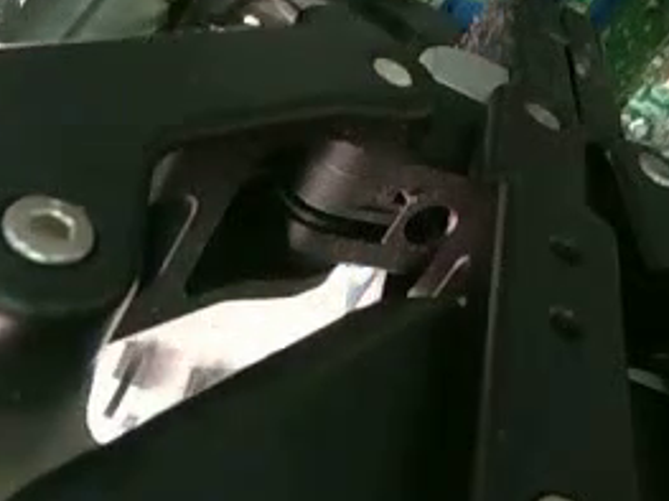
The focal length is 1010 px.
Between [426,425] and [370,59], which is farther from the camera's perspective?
[370,59]

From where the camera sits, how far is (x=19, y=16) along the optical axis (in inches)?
10.55

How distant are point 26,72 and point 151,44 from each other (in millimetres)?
14

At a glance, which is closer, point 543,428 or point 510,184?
point 543,428

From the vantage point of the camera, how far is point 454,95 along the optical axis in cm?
12.4

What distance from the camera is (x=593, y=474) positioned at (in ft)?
0.242

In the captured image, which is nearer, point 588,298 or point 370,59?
point 588,298

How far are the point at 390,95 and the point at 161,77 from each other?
2.6 cm

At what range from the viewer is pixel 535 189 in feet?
0.340

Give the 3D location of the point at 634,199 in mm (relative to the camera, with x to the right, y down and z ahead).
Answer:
(36, -6, 117)

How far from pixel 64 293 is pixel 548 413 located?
0.036m

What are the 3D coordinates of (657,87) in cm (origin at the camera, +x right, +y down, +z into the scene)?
(13.2, -6.6, 39.6)

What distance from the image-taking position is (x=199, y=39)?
0.344 ft

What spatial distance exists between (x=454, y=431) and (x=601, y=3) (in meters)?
0.321

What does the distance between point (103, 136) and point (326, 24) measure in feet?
0.127

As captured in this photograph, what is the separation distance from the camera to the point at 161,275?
0.101 m

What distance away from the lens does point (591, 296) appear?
92mm

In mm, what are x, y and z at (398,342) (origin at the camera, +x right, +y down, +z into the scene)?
(6, 8, 88)

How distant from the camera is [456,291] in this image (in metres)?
0.099

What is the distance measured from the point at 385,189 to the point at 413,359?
32 mm

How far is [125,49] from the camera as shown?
98mm
